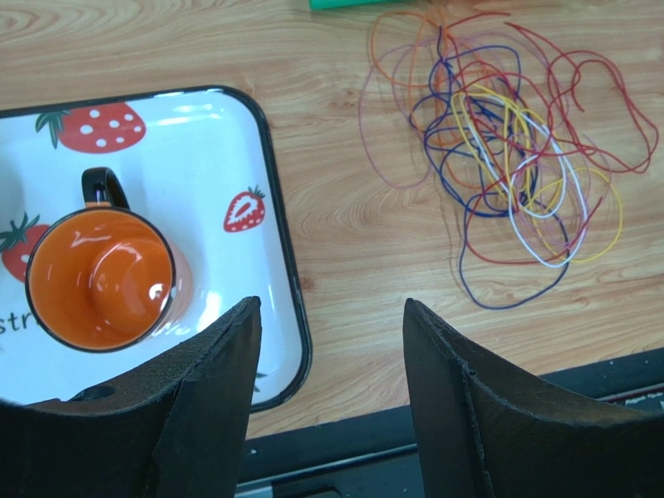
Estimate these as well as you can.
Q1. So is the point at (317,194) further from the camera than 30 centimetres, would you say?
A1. Yes

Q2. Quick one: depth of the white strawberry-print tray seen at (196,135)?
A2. 37.6 centimetres or so.

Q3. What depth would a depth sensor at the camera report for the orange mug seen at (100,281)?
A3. I'd say 34.4 centimetres.

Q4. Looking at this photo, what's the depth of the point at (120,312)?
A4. I'd estimate 34.3 centimetres.

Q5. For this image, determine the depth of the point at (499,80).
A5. Depth: 43.2 centimetres.

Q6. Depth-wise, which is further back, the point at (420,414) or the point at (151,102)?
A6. The farther one is the point at (151,102).

